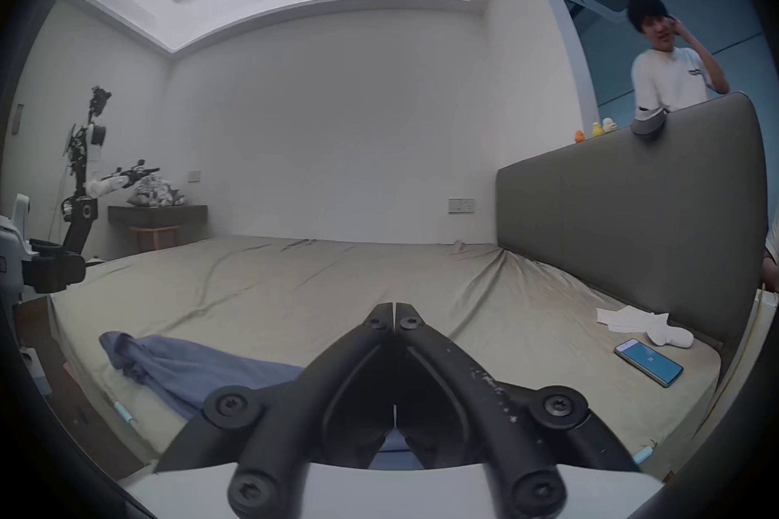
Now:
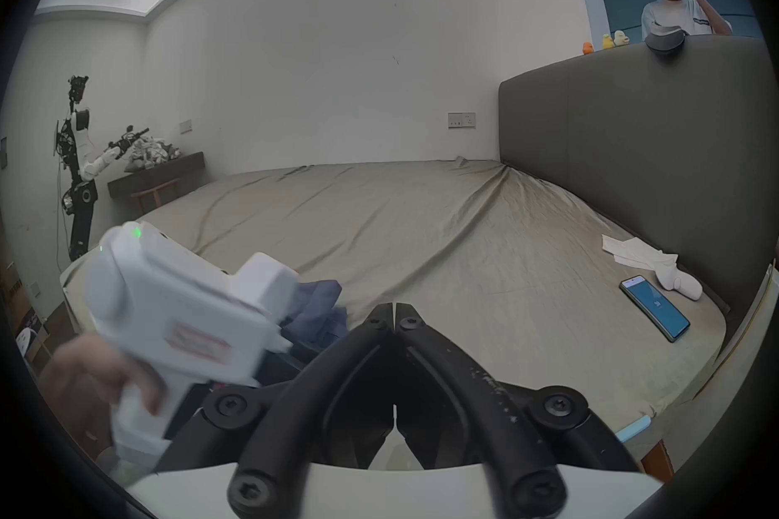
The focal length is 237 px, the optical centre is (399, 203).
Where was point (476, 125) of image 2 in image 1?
[475, 211]
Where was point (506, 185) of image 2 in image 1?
[505, 269]
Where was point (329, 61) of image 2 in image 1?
[340, 141]
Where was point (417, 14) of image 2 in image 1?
[424, 102]
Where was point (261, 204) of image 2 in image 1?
[266, 273]
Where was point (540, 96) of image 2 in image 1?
[536, 183]
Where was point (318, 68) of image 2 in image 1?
[330, 146]
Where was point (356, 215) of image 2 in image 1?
[364, 296]
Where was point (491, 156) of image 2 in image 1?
[489, 240]
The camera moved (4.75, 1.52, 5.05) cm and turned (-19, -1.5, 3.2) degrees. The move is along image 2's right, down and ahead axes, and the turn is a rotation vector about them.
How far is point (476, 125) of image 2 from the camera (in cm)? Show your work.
Same point in image 1: (475, 211)
Lens distortion: small
Corrected for the turn = (475, 211) rotated by (19, 1.5, -3.2) degrees = (484, 125)
Shift in x = 484 - 476 = 8 px, too small to triangulate
Depth by eye ~ 139.4 cm
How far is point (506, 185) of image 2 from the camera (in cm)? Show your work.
Same point in image 1: (505, 269)
Lens distortion: too large to triangulate
Depth by eye ~ 88.6 cm
